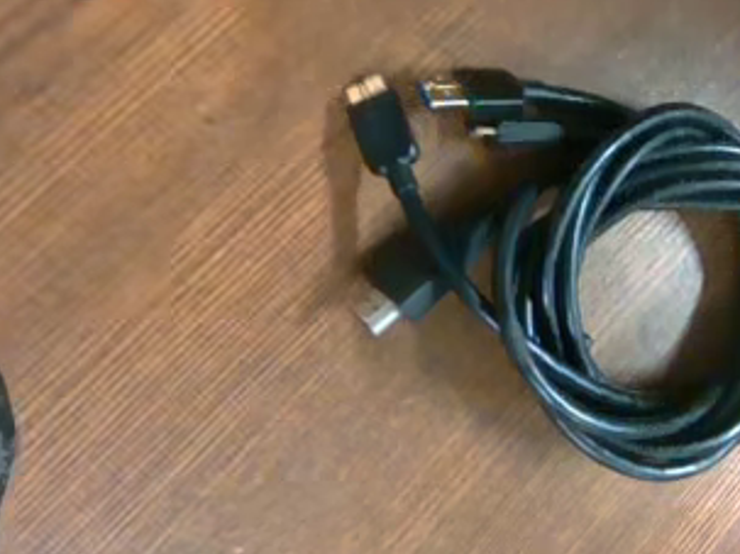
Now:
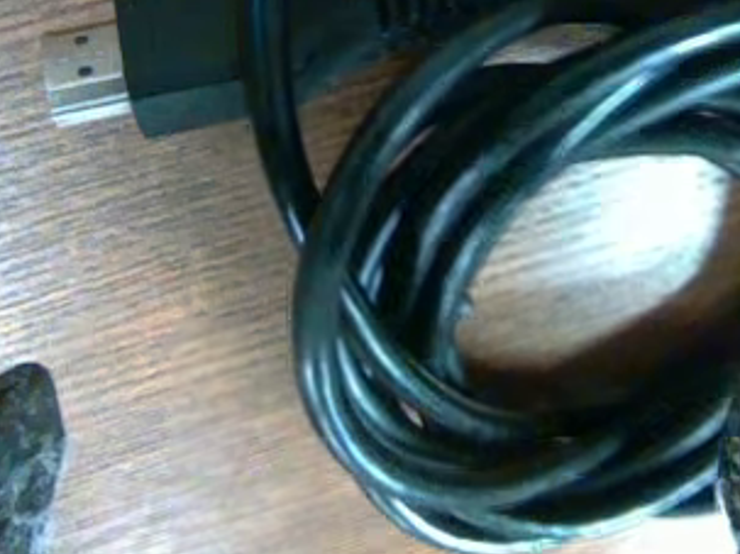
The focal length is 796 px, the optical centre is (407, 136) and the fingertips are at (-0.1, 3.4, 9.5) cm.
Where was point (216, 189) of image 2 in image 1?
[444, 355]
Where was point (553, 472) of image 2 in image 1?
[689, 411]
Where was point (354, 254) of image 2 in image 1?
[521, 322]
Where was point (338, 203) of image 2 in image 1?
[501, 298]
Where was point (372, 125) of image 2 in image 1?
[499, 265]
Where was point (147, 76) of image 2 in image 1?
[400, 293]
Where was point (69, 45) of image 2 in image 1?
[364, 302]
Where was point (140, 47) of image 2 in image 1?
[389, 284]
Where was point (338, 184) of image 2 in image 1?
[497, 291]
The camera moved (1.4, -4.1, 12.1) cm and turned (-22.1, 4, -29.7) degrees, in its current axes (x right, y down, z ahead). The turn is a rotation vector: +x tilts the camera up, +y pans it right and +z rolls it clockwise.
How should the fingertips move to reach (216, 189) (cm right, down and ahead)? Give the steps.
In image 1: (444, 355)
Lens distortion: small
Corrected for the turn = (444, 355) rotated by (22.1, -4, 29.7) degrees = (357, 31)
Shift in y = 31 − 189 = -158 px
Pixels from centre = 31 − 136 = -105 px
Depth = (focal length × move down − pixels from centre × move ahead) / shift = (796 × (-4.1) − (-105) × 12.1) / (-158) = (-3263.6 − (-1270.5)) / (-158) = -1993.1 / (-158) = 12.6 cm
Right of the camera = (x − centre x) × depth / focal length = (216 − 407) × 12.6 / 796 = -3.0 cm
Down from the camera = (y − centre y) × depth / focal length = (189 − 136) × 12.6 / 796 = 0.8 cm
Offset = (right, down, depth) − fingertips = (-3.0, 0.8, 12.6) − (-0.1, 3.4, 9.5) = (-2.9, -2.6, 3.1) cm
Between the fingers? no
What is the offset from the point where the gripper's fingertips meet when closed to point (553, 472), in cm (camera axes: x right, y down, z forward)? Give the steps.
In image 1: (689, 411)
Lens distortion: small
Corrected for the turn = (689, 411) rotated by (22.1, -4, 29.7) degrees = (528, 183)
Shift in y = 183 − 472 = -289 px
Pixels from centre = 183 − 136 = 47 px
Depth = (focal length × move down − pixels from centre × move ahead) / shift = (796 × (-4.1) − 47 × 12.1) / (-289) = (-3263.6 − 568.7) / (-289) = -3832.3 / (-289) = 13.3 cm
Right of the camera = (x − centre x) × depth / focal length = (553 − 407) × 13.3 / 796 = 2.4 cm
Down from the camera = (y − centre y) × depth / focal length = (472 − 136) × 13.3 / 796 = 5.6 cm
Offset = (right, down, depth) − fingertips = (2.4, 5.6, 13.3) − (-0.1, 3.4, 9.5) = (2.5, 2.2, 3.8) cm
Between the fingers? no
